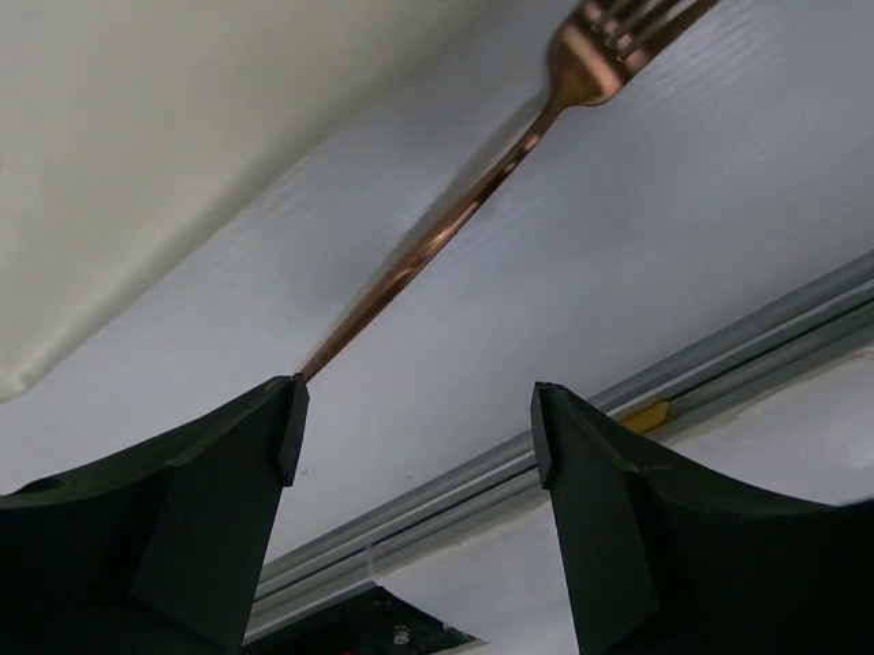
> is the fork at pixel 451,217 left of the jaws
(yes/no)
no
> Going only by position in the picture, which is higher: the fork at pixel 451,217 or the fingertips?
the fork at pixel 451,217
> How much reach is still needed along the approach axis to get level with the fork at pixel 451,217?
64 mm
